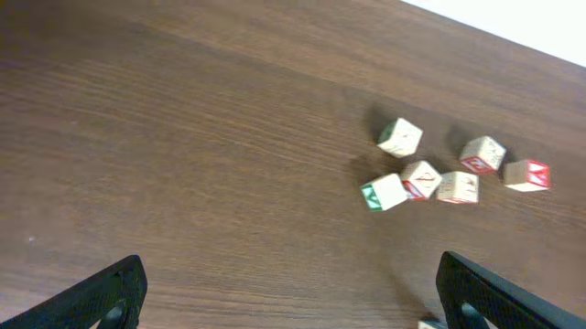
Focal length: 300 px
Do we move right or left to line up with the pale shell block at <401, 135>? Format: JSON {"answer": "right"}
Quick check: fingertips to the pale shell block at <401, 135>, along the approach axis, how far, in centimeters? Format: JSON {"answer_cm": 23.2}
